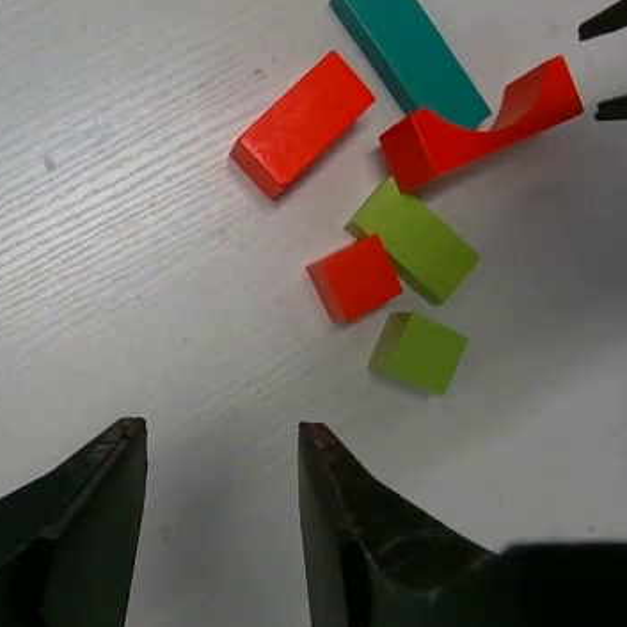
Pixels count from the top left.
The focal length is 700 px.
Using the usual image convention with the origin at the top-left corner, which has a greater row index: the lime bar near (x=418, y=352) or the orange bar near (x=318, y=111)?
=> The lime bar
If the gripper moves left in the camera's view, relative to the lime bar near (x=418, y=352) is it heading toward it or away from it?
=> Away from it
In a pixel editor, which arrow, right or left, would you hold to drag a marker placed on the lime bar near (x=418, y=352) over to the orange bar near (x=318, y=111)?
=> Left
